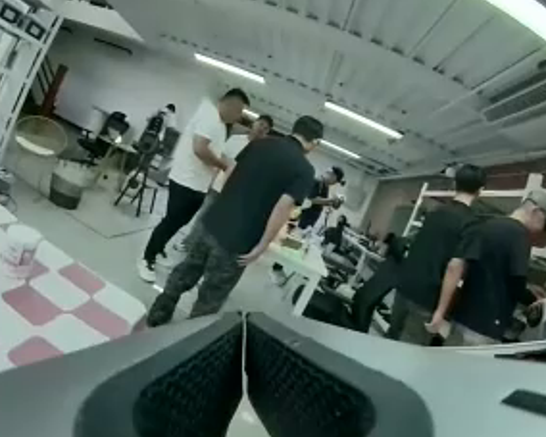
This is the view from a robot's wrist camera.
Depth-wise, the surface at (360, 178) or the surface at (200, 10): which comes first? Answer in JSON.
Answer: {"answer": "surface at (200, 10)"}
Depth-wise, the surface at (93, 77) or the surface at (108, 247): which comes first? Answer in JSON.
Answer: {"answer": "surface at (108, 247)"}
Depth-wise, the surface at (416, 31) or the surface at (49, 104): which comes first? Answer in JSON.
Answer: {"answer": "surface at (416, 31)"}
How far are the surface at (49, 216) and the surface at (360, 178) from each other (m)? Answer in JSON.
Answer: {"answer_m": 4.73}
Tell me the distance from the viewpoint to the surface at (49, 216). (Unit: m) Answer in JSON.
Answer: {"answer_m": 2.20}
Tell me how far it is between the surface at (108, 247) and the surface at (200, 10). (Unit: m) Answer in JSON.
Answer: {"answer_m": 3.27}
